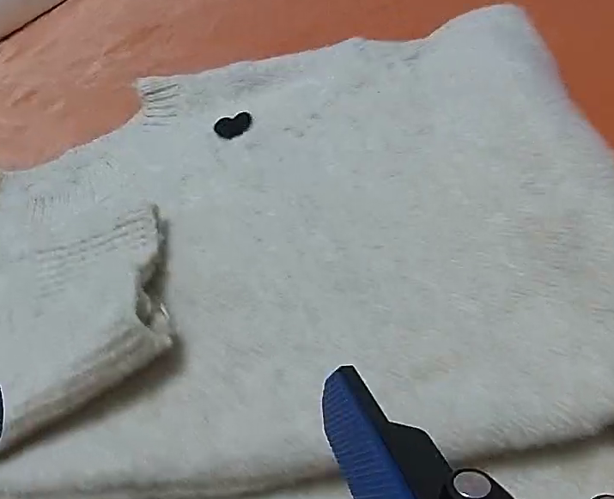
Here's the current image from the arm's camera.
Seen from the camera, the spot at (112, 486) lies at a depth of 16.2cm.
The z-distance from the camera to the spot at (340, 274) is 19.6cm.
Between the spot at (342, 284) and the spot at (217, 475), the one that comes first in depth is the spot at (217, 475).
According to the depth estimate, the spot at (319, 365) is 17.4cm from the camera.
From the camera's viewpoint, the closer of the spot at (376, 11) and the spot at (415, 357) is the spot at (415, 357).
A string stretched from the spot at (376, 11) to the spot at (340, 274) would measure 19.2cm.
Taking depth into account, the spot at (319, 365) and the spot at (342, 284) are 3.3cm apart.
